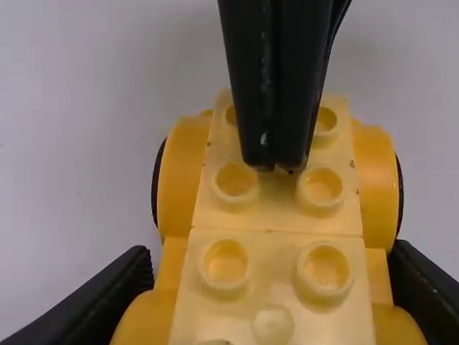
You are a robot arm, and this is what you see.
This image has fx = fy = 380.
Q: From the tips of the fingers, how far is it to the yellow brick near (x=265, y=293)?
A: 36 millimetres
